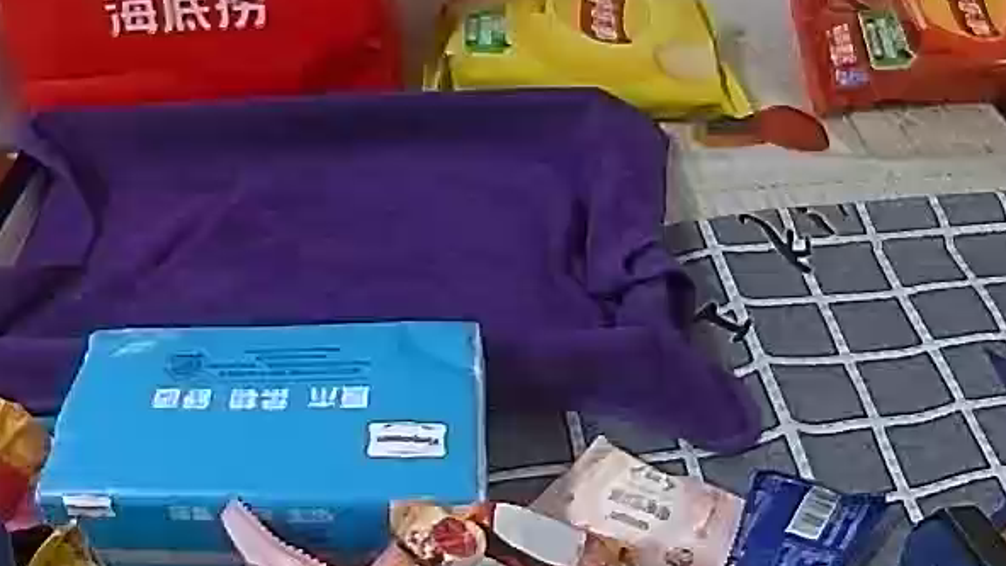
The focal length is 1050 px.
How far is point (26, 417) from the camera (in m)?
0.366
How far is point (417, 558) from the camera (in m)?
0.296
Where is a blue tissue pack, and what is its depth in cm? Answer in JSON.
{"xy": [316, 429], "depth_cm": 34.8}
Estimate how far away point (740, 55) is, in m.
0.680
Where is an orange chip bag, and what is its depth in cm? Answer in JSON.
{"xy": [940, 29], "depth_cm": 61.1}
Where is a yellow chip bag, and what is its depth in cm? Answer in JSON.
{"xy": [638, 45], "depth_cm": 61.2}
